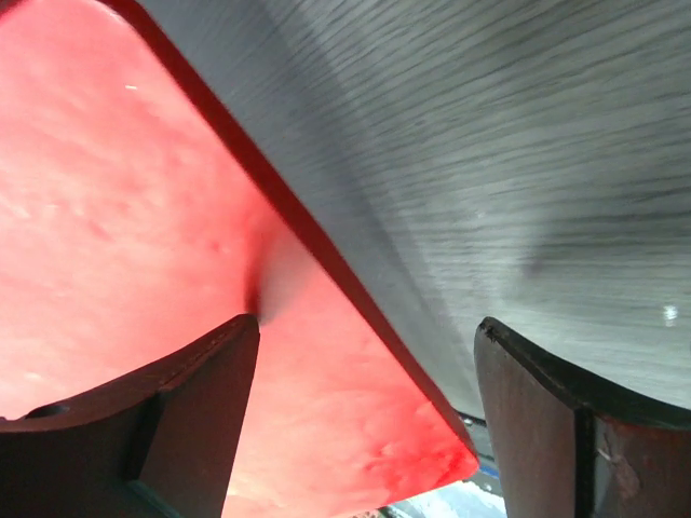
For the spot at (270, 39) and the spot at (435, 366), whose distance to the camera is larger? spot at (435, 366)
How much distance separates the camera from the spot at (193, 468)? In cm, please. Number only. 9.8
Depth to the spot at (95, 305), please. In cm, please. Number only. 14.6
